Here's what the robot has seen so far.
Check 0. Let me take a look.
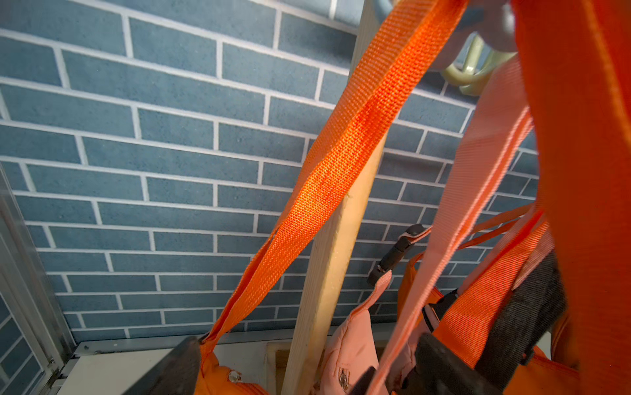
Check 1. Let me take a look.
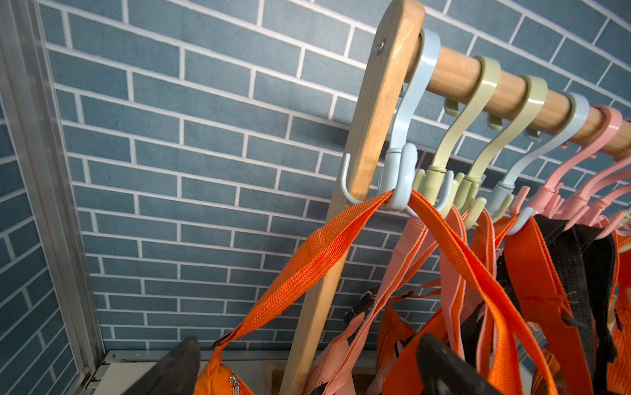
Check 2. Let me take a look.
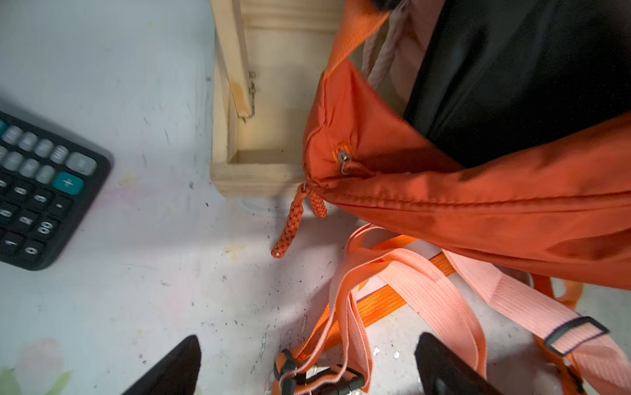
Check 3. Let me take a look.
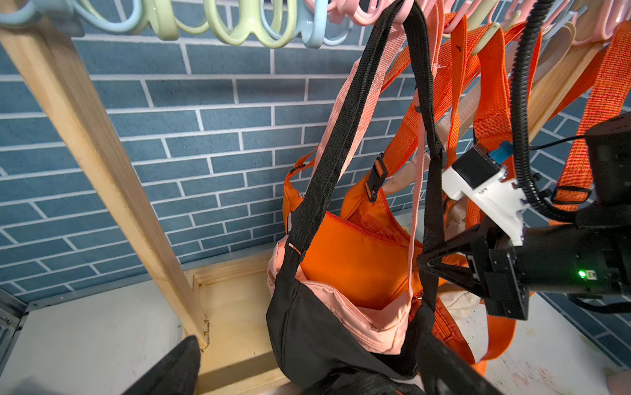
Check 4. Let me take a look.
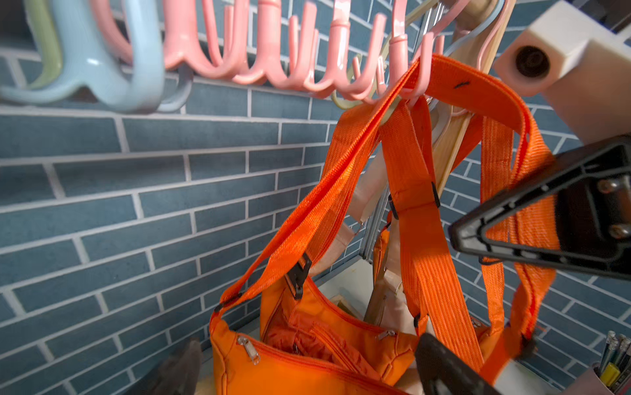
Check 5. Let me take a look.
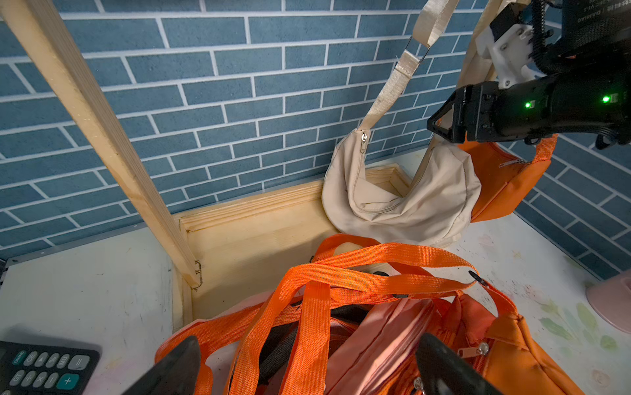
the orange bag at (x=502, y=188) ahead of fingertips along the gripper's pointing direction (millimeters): 264
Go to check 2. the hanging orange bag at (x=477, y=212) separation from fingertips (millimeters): 105
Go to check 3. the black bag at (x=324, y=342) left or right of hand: right
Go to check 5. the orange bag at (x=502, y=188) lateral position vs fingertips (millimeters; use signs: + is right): 306
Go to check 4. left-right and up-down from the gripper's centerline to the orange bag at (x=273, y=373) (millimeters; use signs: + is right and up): [-41, -187]
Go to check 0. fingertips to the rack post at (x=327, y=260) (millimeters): 67
